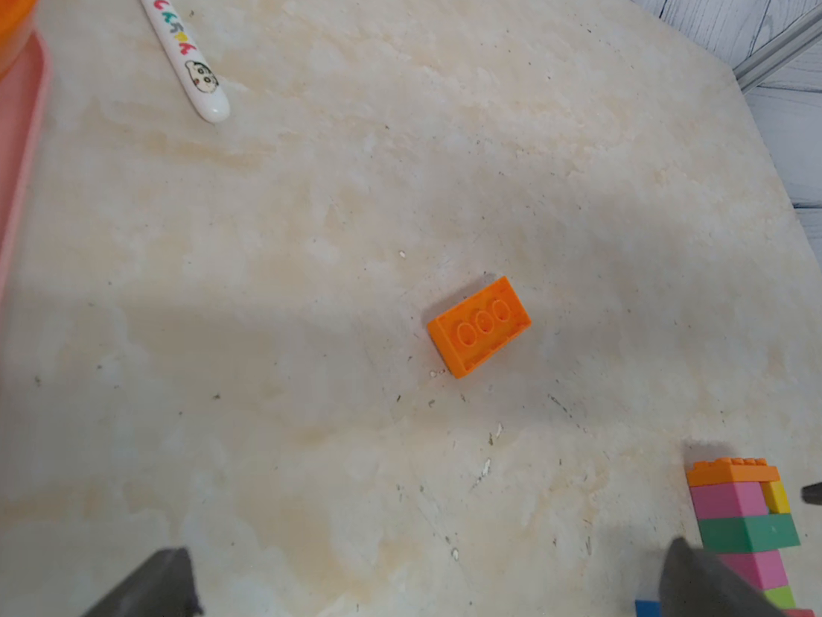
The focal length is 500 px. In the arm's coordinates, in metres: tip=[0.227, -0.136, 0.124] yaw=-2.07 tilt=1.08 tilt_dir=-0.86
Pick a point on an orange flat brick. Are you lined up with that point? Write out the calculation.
Orange flat brick: at (480, 328)
Where the gripper would land if it went straight down: (239, 569)
Offset right in the image ≈ 0.108 m
Offset up in the image ≈ 0.108 m
Image right, in the arm's axes = (cos(yaw), sin(yaw)) = (cos(-2.07), sin(-2.07)) = (-0.479, -0.878)
Image up, in the arm's axes = (-sin(yaw), cos(yaw)) = (0.878, -0.479)
Move = offset right · image right + offset up · image up = 0.108 · (-0.479, -0.878) + 0.108 · (0.878, -0.479) = (0.043, -0.147) m
Goal = tip + move = (0.227, -0.136) + (0.043, -0.147) = (0.270, -0.283) m
Length of the move = √(0.043² + (-0.147)²) = 0.153 m
Lined up (within 0.02 m)? 0.153 ≥ 0.02, so no
